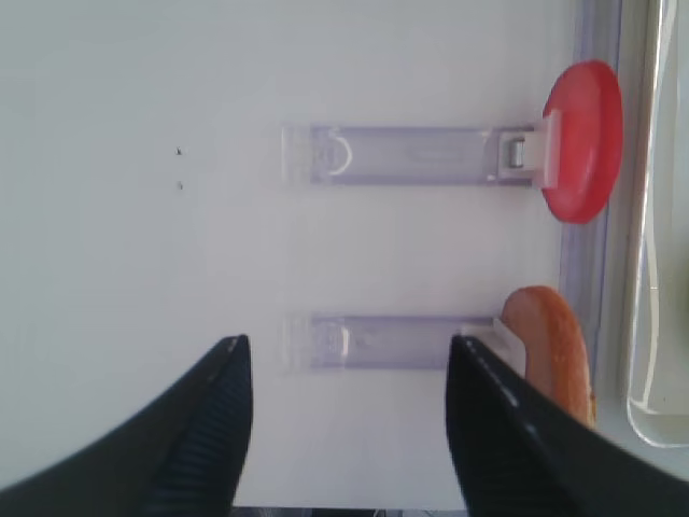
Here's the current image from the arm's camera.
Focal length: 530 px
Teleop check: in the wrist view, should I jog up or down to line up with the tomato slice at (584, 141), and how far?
Target offset 0.022 meters up.
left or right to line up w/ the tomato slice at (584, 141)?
Right, I think.
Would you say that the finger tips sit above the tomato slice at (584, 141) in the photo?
No.
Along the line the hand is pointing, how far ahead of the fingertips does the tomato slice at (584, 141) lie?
0.135 meters from the fingertips.
